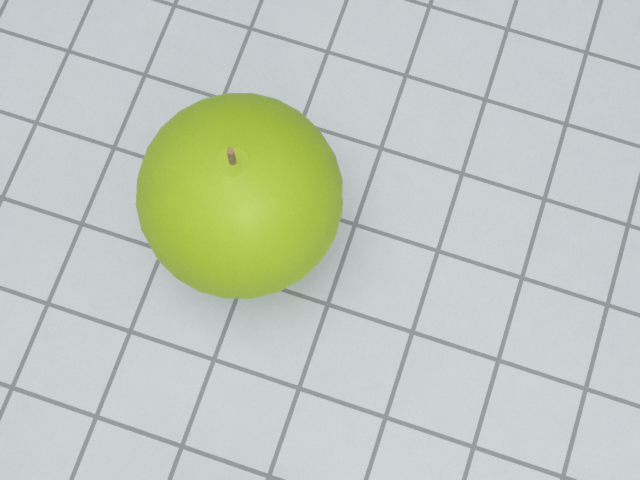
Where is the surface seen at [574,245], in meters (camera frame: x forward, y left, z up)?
(0.405, -0.102, -0.002)

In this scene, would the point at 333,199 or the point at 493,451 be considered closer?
the point at 333,199

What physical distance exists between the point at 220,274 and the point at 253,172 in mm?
38

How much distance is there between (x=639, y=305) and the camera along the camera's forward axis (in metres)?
0.398

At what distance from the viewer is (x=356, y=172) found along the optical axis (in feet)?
1.360

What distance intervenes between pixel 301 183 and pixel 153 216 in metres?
0.053

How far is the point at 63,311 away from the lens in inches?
15.64

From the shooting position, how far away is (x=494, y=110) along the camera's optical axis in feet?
1.386

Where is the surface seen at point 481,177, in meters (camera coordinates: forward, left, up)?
(0.414, -0.066, 0.026)

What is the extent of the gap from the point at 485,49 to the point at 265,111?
0.125m

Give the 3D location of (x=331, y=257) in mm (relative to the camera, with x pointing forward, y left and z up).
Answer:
(404, -5, -7)

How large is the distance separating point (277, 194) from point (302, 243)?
0.021m

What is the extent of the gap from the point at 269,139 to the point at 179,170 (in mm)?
32

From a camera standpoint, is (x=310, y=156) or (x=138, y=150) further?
(x=138, y=150)

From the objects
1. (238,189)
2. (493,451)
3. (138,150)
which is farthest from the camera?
(138,150)

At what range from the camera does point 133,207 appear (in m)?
0.410

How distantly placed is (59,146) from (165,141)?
3.34 inches

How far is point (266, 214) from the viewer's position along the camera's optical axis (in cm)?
34.0

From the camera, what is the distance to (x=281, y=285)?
0.362m

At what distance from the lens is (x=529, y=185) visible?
1.354ft

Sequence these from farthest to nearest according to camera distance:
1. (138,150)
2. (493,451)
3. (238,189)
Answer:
(138,150) > (493,451) > (238,189)

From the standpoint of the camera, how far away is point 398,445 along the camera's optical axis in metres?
0.382
